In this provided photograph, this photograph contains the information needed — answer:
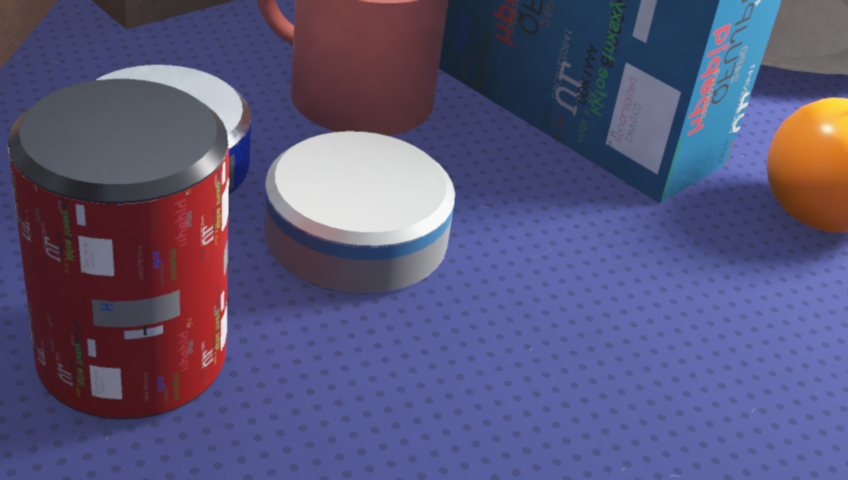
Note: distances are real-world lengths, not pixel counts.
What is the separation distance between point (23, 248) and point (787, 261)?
356mm

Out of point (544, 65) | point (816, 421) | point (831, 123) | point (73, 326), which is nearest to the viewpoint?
point (73, 326)

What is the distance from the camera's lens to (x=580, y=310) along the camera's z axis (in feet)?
1.736

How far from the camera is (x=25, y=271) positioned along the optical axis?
423 millimetres

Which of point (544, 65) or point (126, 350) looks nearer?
point (126, 350)

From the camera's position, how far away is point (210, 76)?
583mm

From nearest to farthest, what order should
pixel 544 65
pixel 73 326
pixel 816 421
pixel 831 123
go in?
pixel 73 326 < pixel 816 421 < pixel 831 123 < pixel 544 65

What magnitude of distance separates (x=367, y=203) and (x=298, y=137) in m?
0.112

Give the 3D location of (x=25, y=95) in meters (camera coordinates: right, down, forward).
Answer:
(-0.207, -0.075, 0.615)

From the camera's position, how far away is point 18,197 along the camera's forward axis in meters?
0.399

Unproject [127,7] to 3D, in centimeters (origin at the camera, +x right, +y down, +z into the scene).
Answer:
(-16.9, -13.2, 67.2)

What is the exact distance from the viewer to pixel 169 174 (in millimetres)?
389

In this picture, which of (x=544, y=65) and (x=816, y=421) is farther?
(x=544, y=65)

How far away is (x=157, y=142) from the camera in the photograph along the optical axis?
0.403 meters

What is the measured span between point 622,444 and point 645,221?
0.154 meters

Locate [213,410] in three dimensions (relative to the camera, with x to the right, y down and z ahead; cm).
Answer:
(-8.1, 6.6, 45.7)

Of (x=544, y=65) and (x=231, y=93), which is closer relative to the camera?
(x=231, y=93)

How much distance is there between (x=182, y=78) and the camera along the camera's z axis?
0.579 meters

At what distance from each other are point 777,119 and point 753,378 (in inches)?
8.94

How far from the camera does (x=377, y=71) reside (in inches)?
23.48

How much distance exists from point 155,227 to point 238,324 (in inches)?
4.42

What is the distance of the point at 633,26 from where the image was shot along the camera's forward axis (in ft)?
1.874

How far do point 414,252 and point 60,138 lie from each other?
0.169 m
